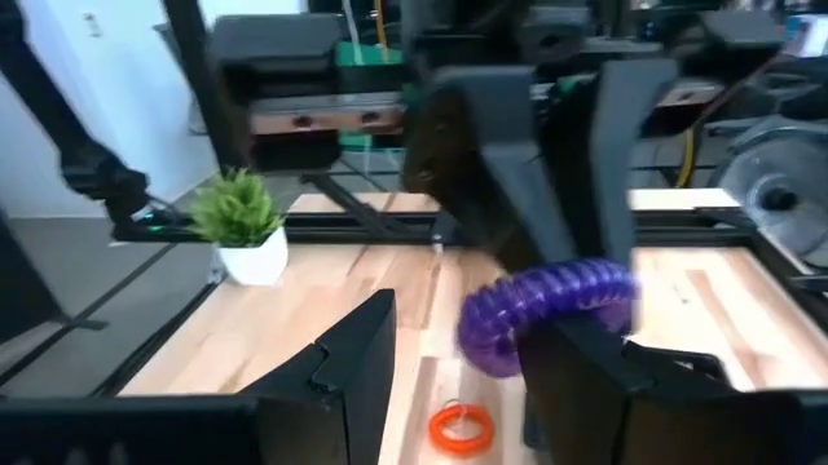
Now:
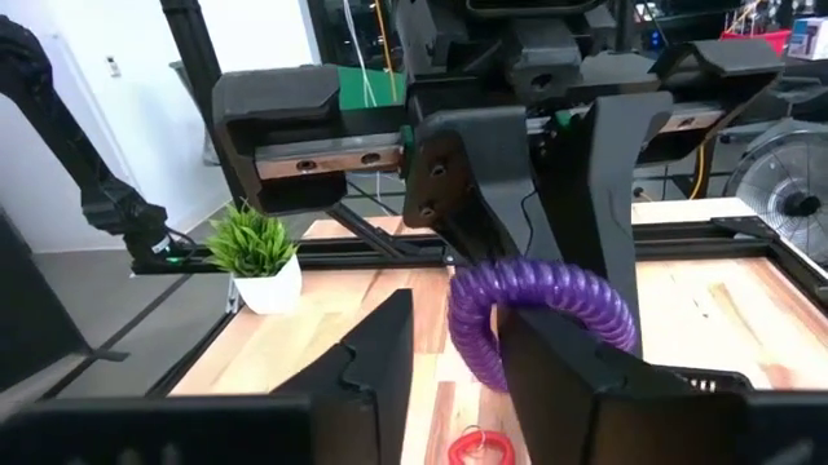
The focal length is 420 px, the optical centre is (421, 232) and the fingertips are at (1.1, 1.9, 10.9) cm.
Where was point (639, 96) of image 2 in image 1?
[646, 61]
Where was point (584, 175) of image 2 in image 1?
[587, 141]
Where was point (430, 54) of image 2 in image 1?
[436, 9]
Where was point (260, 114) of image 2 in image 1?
[257, 62]
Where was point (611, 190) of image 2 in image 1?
[614, 158]
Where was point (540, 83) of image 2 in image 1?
[546, 44]
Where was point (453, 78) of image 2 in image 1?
[459, 35]
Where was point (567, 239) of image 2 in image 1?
[568, 207]
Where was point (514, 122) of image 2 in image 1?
[521, 81]
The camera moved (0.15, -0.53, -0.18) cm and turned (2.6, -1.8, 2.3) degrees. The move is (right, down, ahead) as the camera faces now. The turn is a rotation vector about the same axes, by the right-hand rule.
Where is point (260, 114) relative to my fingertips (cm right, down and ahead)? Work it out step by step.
Match in image 1: (257, 62)
Lens distortion: small
Without the rotation = (257, 62) rotated by (-2.6, 1.8, -2.3) degrees = (269, 92)
Parallax in y = 92 - 114 = -22 px
Pixels from centre = 92 - 232 = -140 px
Depth = (focal length × move down - pixels from centre × move ahead) / parallax = (420 × (-0.53) - (-140) × (-0.18)) / (-22) = (-222.6 - 25.2) / (-22) = -247.8 / (-22) = 11.3 cm
Right of the camera = (x - centre x) × depth / focal length = (260 - 421) × 11.3 / 420 = -4.3 cm
Down from the camera = (y - centre y) × depth / focal length = (114 - 232) × 11.3 / 420 = -3.2 cm
Offset = (right, down, depth) - fingertips = (-4.3, -3.2, 11.3) - (1.1, 1.9, 10.9) = (-5.4, -5.1, 0.4) cm
Would the fingertips close on that exact spot? no
